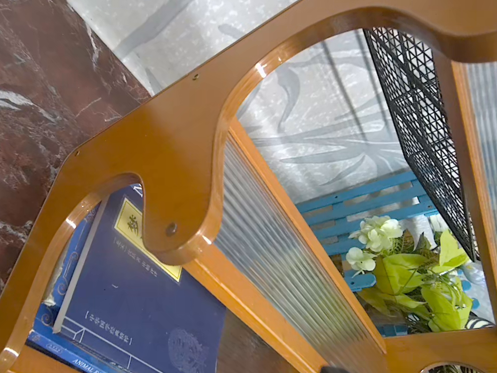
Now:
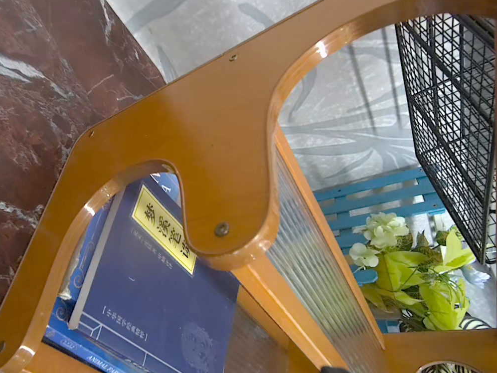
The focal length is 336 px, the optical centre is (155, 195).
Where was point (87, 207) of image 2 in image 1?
[69, 220]
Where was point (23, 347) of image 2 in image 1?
[7, 349]
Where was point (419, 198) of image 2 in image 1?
[415, 200]
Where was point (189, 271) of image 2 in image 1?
[175, 279]
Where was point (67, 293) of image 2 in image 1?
[51, 300]
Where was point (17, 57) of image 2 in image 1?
[7, 88]
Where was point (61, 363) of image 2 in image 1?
[47, 366]
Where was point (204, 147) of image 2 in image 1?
[165, 158]
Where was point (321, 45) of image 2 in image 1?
[259, 66]
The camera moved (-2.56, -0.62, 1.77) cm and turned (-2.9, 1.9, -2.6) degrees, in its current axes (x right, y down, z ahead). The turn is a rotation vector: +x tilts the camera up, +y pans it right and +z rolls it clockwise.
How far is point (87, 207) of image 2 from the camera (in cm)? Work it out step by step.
Match in image 1: (69, 220)
Lens distortion: small
Corrected for the turn = (69, 220) rotated by (2.9, -1.9, 2.6) degrees = (57, 199)
Shift in x = 57 - 87 = -30 px
Pixels from centre = 57 - 155 = -98 px
Depth = (focal length * move right - pixels from centre * move ahead) / shift = (336 * (-2.56) - (-98) * 1.77) / (-30) = (-860.16 - (-173.46)) / (-30) = -686.7 / (-30) = 22.9 cm
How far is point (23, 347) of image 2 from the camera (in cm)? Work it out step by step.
Match in image 1: (7, 349)
Lens distortion: small, but non-square pixels can throw off triangulation
Depth: about 17.8 cm
